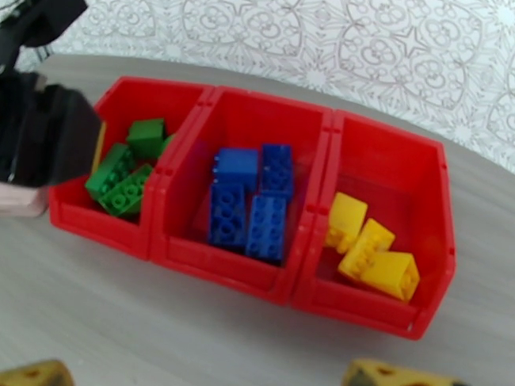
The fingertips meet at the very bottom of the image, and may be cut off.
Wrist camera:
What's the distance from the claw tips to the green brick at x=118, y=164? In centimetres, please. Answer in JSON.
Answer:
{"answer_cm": 28.9}
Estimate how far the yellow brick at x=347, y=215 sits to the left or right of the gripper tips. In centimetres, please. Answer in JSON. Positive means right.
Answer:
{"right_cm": 11.8}
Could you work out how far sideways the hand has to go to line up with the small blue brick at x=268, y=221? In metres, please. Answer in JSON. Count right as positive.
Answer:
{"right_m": 0.049}
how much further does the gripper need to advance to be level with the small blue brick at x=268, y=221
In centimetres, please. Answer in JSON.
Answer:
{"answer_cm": 20.3}
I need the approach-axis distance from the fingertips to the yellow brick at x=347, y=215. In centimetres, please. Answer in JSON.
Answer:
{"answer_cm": 18.8}
